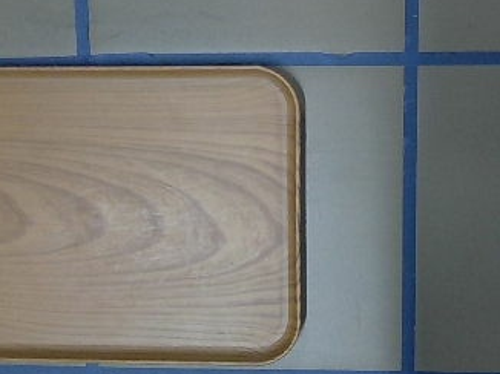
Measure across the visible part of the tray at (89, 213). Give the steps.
Actual span: about 22.3 cm
Opposite edges: (95, 68), (95, 359)
Span in the image = 359 - 68 = 291 px
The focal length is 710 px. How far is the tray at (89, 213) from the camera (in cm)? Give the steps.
Depth = focal length * actual span / span in the image = 710 * 22.3 / 291 = 54.4 cm
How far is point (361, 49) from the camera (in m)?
0.518
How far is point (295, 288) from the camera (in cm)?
53.2
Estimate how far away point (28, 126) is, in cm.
53.3
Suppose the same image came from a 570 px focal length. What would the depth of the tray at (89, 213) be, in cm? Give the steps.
Depth = focal length * actual span / span in the image = 570 * 22.3 / 291 = 43.7 cm
